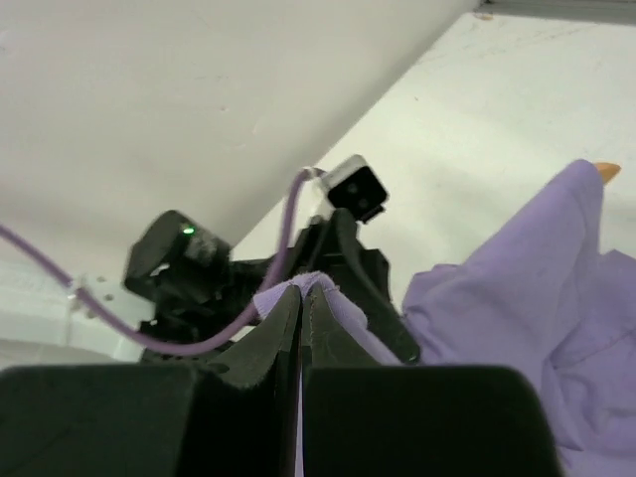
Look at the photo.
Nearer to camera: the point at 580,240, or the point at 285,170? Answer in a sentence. The point at 580,240 sits closer.
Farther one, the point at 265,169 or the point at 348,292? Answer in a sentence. The point at 265,169 is further.
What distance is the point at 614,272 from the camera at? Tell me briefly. Roughly 32.8 centimetres.
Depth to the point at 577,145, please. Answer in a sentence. I'd estimate 43.6 centimetres.
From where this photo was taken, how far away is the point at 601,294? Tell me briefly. Approximately 32.2 centimetres.
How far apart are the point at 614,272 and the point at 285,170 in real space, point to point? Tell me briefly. About 55.7 centimetres apart.
